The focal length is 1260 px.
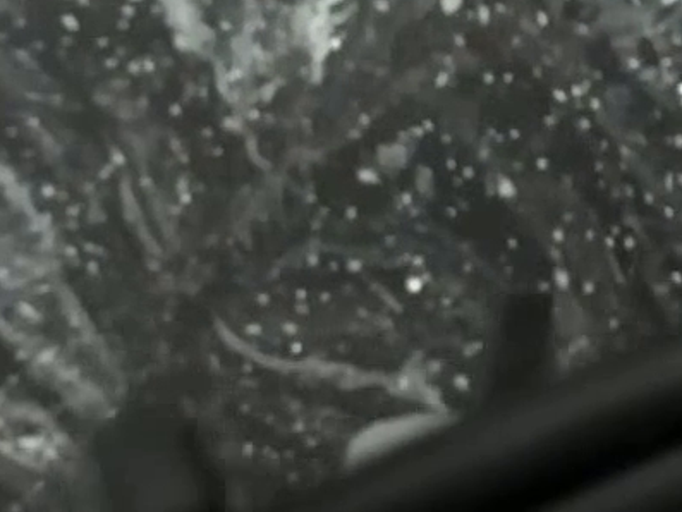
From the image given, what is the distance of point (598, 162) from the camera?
170mm

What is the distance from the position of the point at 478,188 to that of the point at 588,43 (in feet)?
0.083

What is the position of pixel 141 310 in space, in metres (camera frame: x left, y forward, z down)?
(0.027, 0.194, 0.008)

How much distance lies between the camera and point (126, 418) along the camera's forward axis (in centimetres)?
19.9

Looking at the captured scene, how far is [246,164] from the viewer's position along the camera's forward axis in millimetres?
184

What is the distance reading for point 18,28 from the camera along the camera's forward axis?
0.188 meters

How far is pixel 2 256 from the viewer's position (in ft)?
0.649

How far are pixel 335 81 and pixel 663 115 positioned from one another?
0.045 meters

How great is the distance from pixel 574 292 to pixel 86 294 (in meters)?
0.070

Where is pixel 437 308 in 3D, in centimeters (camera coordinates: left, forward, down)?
(-1.4, 18.1, 0.7)

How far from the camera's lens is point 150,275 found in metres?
0.192

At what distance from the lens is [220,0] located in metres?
0.179

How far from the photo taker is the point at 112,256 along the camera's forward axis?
193 millimetres

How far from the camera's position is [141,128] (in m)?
0.187

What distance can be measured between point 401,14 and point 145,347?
0.062 metres

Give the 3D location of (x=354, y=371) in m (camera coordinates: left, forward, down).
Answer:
(-0.002, 0.187, 0.017)
